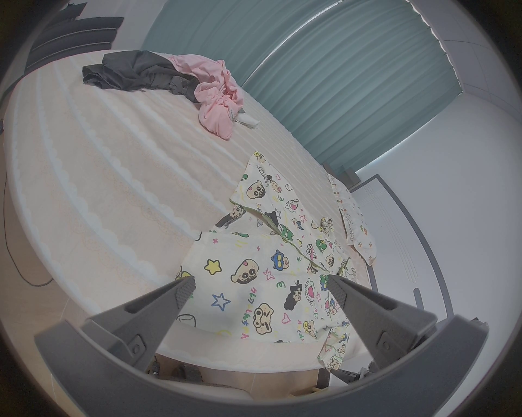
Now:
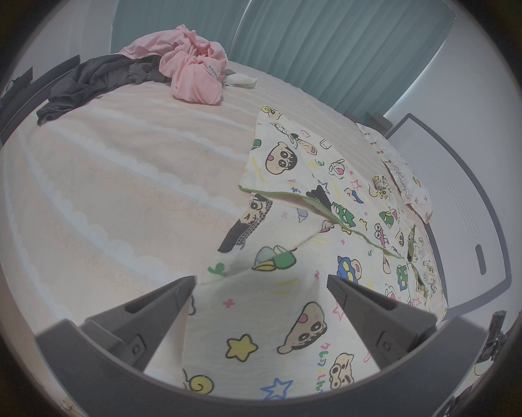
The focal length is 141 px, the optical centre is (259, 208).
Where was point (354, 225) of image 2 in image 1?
[291, 239]
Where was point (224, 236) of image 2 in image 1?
[219, 220]
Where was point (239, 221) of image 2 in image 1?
[228, 214]
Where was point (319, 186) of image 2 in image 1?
[274, 212]
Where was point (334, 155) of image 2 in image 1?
[292, 196]
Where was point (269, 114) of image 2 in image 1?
[258, 158]
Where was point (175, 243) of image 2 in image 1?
[195, 216]
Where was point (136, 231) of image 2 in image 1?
[176, 204]
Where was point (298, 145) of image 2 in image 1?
[269, 184]
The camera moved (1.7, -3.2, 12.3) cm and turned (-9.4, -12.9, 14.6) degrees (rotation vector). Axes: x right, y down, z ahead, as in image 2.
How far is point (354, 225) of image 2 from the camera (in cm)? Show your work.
Same point in image 1: (291, 239)
Lens distortion: too large to triangulate
Depth by eye ~ 18.6 cm
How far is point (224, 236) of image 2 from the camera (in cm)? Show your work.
Same point in image 1: (219, 220)
Lens distortion: small
Corrected for the turn = (219, 220) rotated by (9.4, 12.9, -14.6) degrees = (253, 202)
Parallax in y = 202 - 236 = -34 px
Pixels from centre = 202 - 208 = -6 px
Depth = (focal length * move down - pixels from centre * move ahead) / parallax = (141 * (-3.2) - (-6) * 12.3) / (-34) = (-451.2 - (-73.8)) / (-34) = -377.4 / (-34) = 11.1 cm
